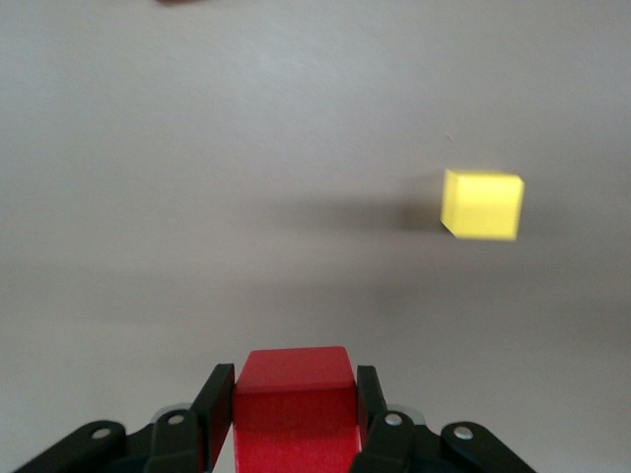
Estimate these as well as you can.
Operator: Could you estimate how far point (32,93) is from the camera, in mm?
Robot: 353 mm
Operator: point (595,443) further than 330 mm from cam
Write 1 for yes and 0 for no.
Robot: 1
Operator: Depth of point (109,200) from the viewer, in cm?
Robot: 37.7 cm
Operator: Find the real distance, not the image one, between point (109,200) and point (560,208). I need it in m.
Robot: 0.432 m
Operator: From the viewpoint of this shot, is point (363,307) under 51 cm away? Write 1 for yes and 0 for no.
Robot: 1
